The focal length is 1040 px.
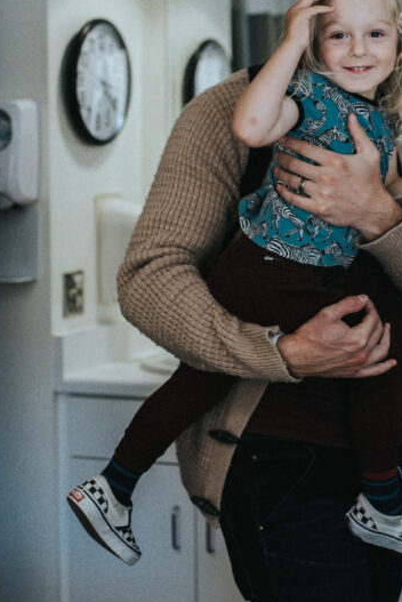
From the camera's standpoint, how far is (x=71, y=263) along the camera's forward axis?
2798mm

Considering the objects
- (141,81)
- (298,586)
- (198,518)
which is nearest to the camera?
(298,586)

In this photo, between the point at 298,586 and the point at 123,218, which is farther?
the point at 123,218

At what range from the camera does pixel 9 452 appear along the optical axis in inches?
111

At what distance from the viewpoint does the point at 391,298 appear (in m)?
1.65

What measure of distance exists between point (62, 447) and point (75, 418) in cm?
9

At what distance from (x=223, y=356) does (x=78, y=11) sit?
158cm

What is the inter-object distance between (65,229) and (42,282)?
157 millimetres

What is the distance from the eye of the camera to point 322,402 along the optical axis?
1.57 m

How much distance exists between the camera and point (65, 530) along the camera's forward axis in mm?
2777

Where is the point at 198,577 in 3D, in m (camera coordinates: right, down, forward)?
(-0.01, 0.70, 2.65)

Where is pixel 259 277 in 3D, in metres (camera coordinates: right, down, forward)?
(0.09, -0.04, 1.54)

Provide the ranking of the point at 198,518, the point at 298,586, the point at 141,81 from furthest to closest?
the point at 141,81
the point at 198,518
the point at 298,586

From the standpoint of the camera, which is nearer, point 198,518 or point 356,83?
point 356,83

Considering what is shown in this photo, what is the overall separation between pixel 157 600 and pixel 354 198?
153 centimetres

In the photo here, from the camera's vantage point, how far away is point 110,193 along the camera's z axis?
300 cm

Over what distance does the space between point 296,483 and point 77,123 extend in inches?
60.5

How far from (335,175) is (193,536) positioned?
1.38 meters

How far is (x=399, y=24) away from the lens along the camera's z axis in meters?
1.57

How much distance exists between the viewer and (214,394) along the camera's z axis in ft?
5.28

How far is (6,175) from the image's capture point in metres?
2.61

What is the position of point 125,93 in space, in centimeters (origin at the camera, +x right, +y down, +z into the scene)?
(-21, -59, 297)

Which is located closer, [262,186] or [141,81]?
[262,186]
